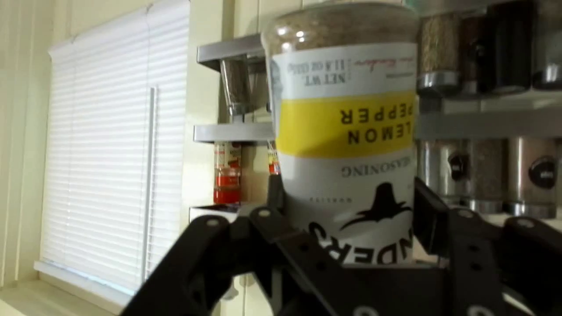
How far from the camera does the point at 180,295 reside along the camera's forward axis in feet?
0.270

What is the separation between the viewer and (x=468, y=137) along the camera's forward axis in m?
0.341

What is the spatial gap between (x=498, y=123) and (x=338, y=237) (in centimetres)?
29.1

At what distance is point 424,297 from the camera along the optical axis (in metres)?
0.085

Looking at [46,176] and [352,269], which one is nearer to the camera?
[352,269]

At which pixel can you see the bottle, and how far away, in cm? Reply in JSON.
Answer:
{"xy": [347, 127], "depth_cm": 12.1}

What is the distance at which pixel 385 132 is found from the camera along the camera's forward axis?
4.90 inches

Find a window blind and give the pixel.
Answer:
(109, 145)

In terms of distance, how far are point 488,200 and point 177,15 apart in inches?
29.70

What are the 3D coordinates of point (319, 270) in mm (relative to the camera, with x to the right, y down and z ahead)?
(10, 29, 85)

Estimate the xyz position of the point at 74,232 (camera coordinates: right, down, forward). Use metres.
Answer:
(-0.634, 0.222, 0.982)

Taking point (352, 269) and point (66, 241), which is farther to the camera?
point (66, 241)

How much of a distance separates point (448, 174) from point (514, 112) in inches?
3.47

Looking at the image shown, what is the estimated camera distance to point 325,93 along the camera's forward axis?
120 mm

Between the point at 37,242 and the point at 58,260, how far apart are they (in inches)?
5.56

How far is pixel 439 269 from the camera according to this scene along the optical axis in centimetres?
9.7

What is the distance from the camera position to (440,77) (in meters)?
0.336

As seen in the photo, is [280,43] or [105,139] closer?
[280,43]

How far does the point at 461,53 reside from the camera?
13.61 inches
